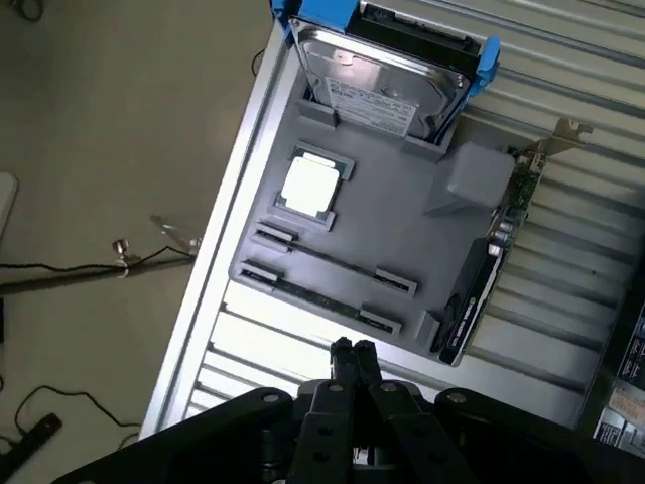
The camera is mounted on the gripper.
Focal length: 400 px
(1) At which pixel can you see a grey parts tray, and how far away, in cm?
Solution: <403, 233>, 34.4 cm
(2) Find a hard drive. Give the pixel, then the depth in cm.
Solution: <388, 76>, 21.9 cm
(3) Identify the one closer to the camera: the ram at <315, 297> or the point at <220, 172>.
Solution: The ram at <315, 297>
(4) What's the depth of the tall green card at <495, 252> in this frame?
Solution: About 27.0 cm
